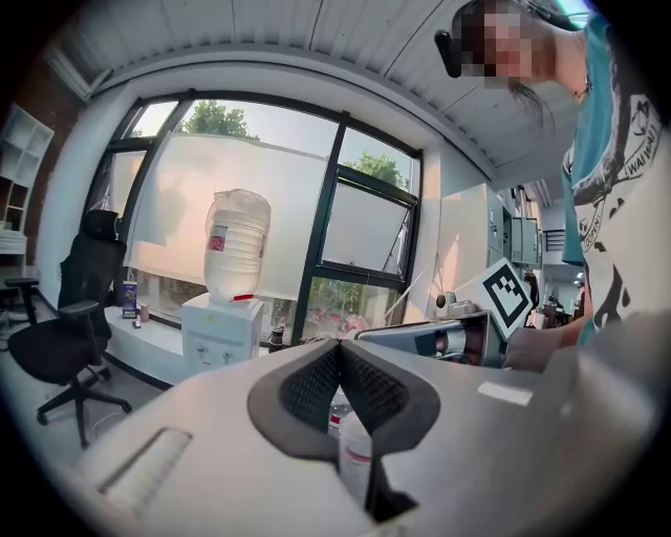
<question>How much further from the camera does the point at (405, 231) appear to be than the point at (296, 224)?
a: 19.4 inches
b: 53.3 inches
c: 11.7 inches
d: 32.1 inches</question>
<answer>c</answer>
<question>What's the camera depth reading for the point at (202, 263)?
a: 9.8 inches
b: 19.4 inches
c: 38.2 inches</question>
<answer>c</answer>
<question>Measure the point at (331, 181) to the point at (405, 231), straight line.
a: 69.0 inches
b: 32.6 inches</question>
<answer>b</answer>
<question>Out of the point at (396, 249) and the point at (334, 192), which is closer in?
a: the point at (334, 192)
b: the point at (396, 249)</question>
<answer>a</answer>
<question>Give the 3D distance separating the point at (202, 263) and the point at (334, 192).
a: 29.9 inches
b: 45.0 inches</question>
<answer>b</answer>
<question>Say the depth of the point at (331, 181).
a: 44.8 inches
b: 9.5 inches
c: 20.6 inches</question>
<answer>a</answer>
